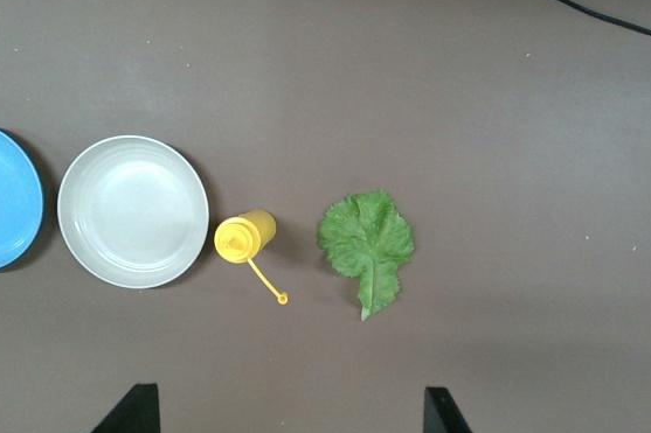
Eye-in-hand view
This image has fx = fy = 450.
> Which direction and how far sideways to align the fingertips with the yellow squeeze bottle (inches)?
For the yellow squeeze bottle: 2.8 in left.
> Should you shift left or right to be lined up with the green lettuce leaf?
Right, judging by the image.
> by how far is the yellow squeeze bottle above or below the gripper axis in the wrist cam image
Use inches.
Estimate: 0.9 in up.
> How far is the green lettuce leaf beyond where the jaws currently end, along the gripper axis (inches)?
Still 16.7 in.
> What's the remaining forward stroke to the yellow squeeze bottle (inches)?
About 11.5 in along the axis.
